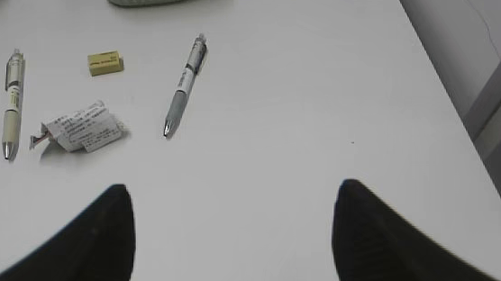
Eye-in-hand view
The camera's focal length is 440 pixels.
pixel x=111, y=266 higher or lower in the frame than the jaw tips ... lower
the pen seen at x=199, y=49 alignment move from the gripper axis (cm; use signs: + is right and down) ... -3, 5
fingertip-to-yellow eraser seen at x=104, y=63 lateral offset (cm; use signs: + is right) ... -13
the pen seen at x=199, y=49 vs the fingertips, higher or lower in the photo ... higher
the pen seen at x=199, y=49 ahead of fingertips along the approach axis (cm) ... 37
